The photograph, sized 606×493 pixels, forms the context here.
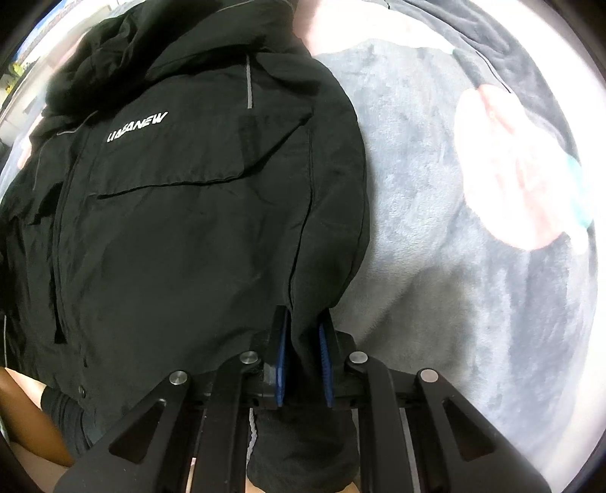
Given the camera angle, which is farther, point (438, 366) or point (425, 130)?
point (425, 130)

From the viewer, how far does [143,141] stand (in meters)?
0.148

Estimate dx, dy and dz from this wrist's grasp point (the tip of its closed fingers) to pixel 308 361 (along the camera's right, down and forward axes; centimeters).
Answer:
(0.2, 1.1, -3.3)

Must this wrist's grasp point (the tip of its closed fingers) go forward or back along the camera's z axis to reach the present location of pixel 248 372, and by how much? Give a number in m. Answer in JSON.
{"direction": "back", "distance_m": 0.061}

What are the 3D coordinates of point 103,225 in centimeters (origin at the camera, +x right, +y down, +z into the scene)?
(-15.0, -2.2, 13.0)

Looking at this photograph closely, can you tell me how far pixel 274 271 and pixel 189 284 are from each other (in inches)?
1.99

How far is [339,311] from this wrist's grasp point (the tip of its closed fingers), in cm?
2.1

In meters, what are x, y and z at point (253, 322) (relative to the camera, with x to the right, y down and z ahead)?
(-0.024, 0.035, 0.115)

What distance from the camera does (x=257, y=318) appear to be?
116mm

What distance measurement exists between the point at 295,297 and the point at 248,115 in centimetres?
13.4

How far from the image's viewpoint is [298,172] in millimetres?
138

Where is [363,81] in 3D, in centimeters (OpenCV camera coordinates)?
(6.2, -17.1, 18.0)

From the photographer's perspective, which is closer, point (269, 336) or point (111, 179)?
point (269, 336)

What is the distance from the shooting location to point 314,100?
15.1 centimetres

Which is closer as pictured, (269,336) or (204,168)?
(269,336)

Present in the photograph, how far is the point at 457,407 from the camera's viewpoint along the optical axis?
48 mm

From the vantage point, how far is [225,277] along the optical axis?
12.4 cm

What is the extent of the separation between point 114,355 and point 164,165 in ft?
0.463

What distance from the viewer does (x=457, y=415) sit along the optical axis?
0.153 feet

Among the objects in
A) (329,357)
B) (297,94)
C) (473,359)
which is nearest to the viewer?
(329,357)

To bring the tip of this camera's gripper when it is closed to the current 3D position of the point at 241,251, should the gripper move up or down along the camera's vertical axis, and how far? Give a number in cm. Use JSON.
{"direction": "up", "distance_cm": 3.8}

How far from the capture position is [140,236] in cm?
12.9

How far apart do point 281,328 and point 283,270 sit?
0.038m

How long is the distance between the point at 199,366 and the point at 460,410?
0.124 m

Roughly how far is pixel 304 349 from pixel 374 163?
13.9 cm

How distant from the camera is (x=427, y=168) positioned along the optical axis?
156mm

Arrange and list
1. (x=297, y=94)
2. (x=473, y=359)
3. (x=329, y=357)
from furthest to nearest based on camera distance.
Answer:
1. (x=297, y=94)
2. (x=473, y=359)
3. (x=329, y=357)
